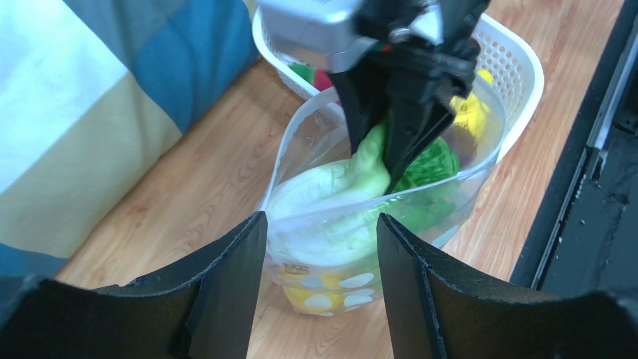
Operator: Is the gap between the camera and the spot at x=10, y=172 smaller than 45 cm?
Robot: Yes
